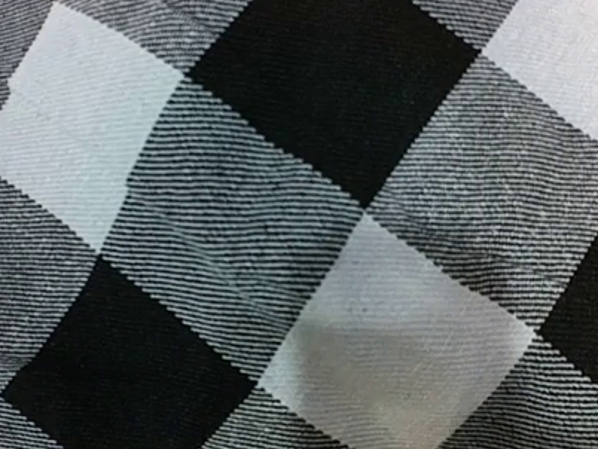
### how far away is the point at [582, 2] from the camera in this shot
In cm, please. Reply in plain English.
Roughly 9.1 cm from the viewpoint.

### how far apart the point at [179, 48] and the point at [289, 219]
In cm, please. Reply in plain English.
3.9 cm

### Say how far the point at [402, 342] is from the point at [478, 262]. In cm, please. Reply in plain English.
They're about 1.9 cm apart.

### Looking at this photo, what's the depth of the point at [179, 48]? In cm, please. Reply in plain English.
It's 9.2 cm away.

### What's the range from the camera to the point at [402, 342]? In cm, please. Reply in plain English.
The depth is 8.5 cm.

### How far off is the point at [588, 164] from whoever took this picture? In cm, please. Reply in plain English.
8.6 cm from the camera.

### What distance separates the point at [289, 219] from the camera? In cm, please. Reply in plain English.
The depth is 9.0 cm.

